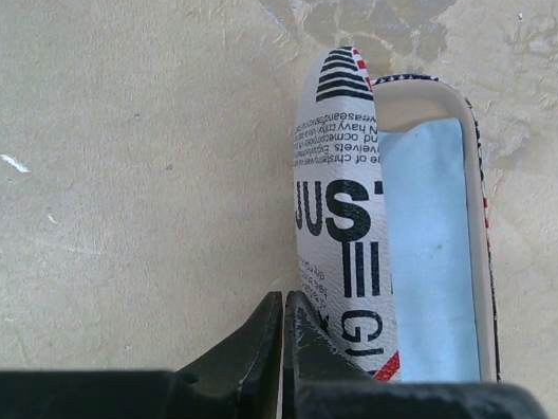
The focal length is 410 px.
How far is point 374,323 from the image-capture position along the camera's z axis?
10.5 centimetres

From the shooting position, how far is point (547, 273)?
20.1 centimetres

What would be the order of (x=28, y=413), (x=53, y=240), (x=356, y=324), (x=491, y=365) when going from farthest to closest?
(x=491, y=365) → (x=53, y=240) → (x=356, y=324) → (x=28, y=413)

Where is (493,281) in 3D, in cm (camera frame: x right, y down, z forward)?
(10.6, 3.6, 19.5)

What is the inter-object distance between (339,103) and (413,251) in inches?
3.50

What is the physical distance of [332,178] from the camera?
0.107 m

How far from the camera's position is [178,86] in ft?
0.545

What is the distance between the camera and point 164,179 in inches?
6.50

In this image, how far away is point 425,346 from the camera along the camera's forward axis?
0.571 feet

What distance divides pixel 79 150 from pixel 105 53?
3.8cm

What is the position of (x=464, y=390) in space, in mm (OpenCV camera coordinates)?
(15, 14, 31)

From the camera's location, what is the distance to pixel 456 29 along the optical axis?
190 mm

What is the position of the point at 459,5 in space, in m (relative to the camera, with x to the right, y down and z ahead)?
(0.084, -0.095, 0.190)

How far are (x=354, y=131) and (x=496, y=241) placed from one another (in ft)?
0.426

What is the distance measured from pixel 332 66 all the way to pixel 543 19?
15.6 cm

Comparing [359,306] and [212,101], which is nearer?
[359,306]

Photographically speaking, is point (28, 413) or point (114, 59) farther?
point (114, 59)

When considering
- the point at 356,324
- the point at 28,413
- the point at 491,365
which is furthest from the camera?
the point at 491,365

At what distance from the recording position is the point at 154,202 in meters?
0.164

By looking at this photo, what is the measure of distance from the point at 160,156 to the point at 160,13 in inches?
2.16

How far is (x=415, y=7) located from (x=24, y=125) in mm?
168

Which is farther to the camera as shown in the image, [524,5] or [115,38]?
[524,5]

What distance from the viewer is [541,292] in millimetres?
200
